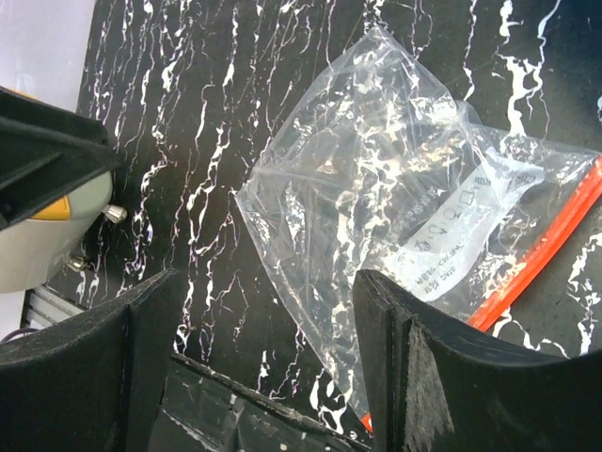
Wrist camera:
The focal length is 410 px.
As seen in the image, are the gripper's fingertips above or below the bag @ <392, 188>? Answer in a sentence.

The gripper's fingertips appear below the bag @ <392, 188> in the image.

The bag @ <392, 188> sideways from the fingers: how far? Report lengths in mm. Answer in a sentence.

The off-center distance of the bag @ <392, 188> from the gripper centerline is 100 mm to the right.

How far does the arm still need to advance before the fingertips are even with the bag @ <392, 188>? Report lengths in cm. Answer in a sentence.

Projected onto the approach axis, the distance from the fingertips to the bag @ <392, 188> comes to 16.8 cm.

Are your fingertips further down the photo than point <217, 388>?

No.

